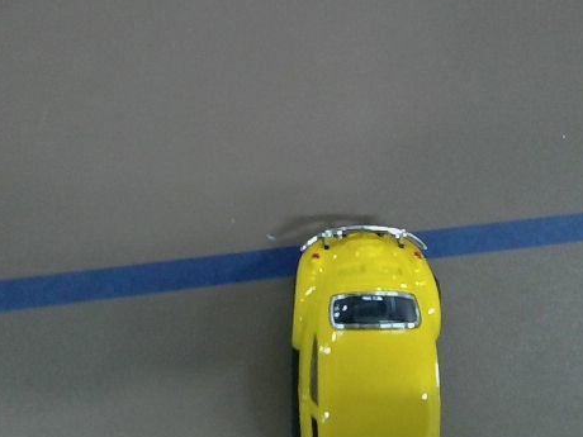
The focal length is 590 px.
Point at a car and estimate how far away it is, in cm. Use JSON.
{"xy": [366, 314], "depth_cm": 15.7}
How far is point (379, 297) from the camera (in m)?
0.160
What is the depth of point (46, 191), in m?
0.191
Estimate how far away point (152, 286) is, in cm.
19.1
